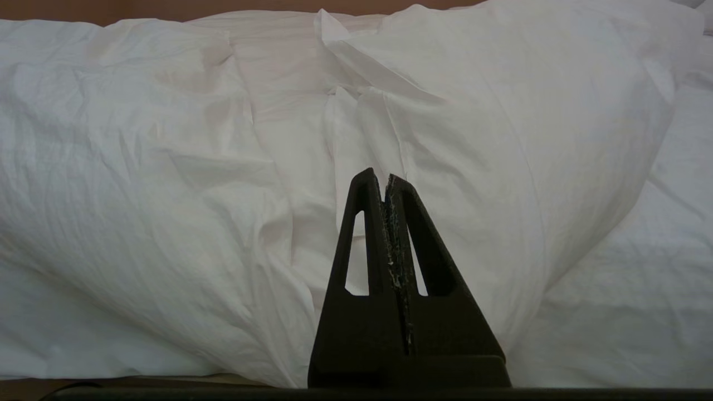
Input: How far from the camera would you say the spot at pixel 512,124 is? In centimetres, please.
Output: 33.2 cm
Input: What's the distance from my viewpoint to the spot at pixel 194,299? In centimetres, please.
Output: 31.9 cm
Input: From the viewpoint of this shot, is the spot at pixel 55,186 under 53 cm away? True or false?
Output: True
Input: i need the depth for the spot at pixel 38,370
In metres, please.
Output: 0.474 m
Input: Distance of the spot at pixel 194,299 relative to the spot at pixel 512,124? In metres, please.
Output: 0.329 m
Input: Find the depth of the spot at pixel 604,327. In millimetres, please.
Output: 381 mm
